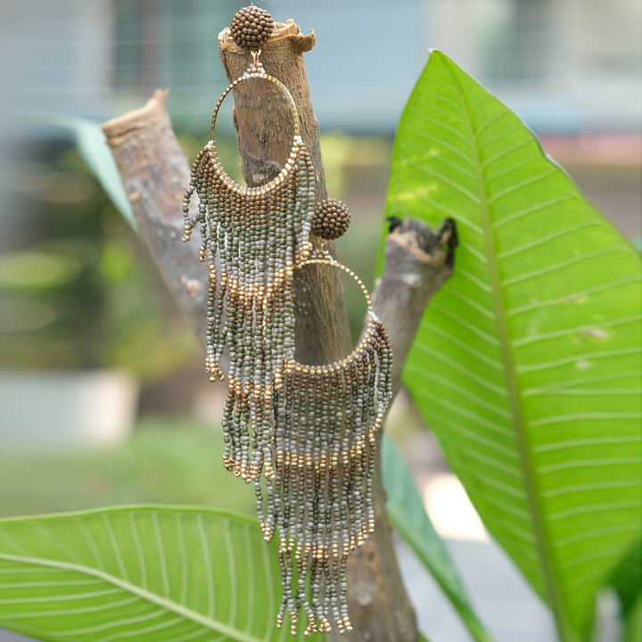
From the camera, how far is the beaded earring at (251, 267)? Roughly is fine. about 268 millimetres
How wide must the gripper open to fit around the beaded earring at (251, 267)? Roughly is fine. about 30 millimetres
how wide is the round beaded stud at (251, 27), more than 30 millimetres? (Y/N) N
